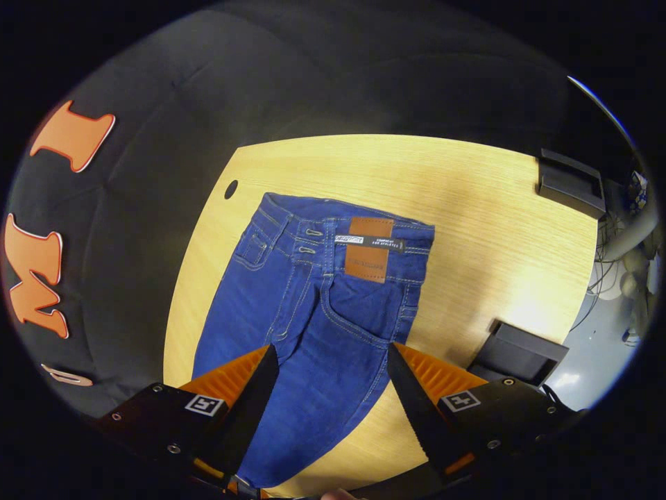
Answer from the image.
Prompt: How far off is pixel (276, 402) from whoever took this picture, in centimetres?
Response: Roughly 22.0 cm.

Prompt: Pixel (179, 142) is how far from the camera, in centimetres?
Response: Roughly 43.6 cm.

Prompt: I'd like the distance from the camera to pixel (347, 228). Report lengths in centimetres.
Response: The depth is 21.2 cm.

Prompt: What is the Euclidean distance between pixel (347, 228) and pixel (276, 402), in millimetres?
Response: It's about 262 mm.

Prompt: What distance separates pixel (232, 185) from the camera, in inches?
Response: I'd say 20.5 in.

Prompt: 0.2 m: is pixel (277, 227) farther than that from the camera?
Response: yes

